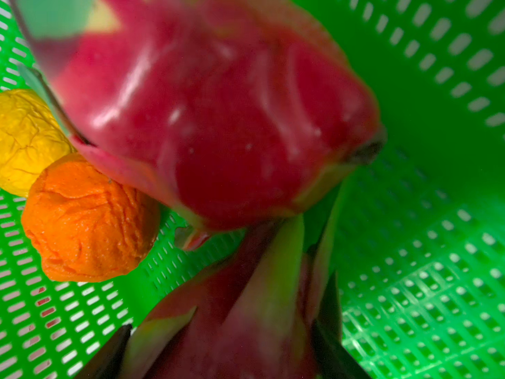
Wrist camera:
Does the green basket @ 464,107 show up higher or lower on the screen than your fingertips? Higher
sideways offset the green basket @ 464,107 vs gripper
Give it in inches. right: 3.6
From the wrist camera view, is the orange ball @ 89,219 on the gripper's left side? Yes
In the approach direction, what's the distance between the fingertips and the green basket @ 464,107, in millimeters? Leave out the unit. 28
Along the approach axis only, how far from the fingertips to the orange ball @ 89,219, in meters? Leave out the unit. 0.036
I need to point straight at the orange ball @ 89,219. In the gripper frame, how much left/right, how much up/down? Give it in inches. left: 2.5, then up: 1.2
